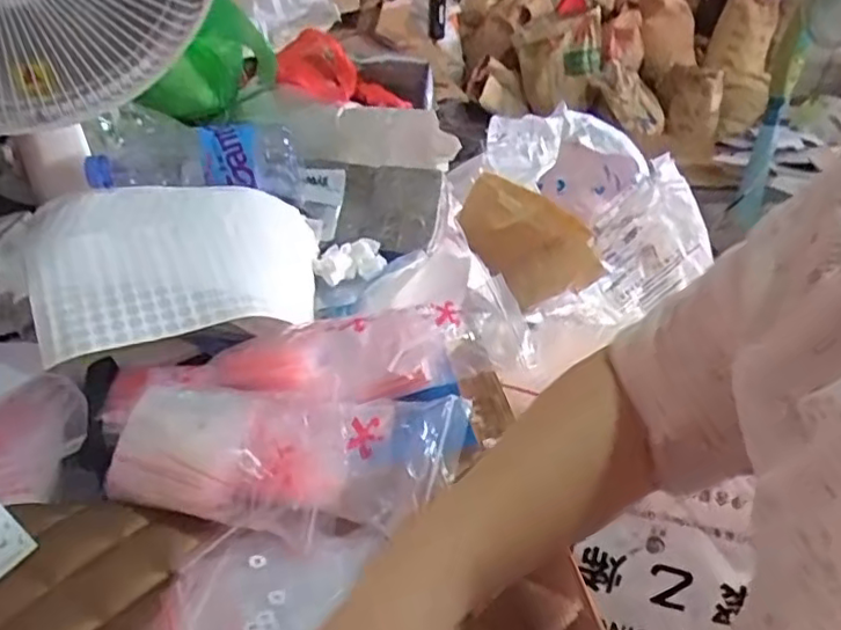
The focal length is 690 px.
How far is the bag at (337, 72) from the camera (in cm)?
83.8
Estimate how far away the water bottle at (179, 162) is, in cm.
66.4
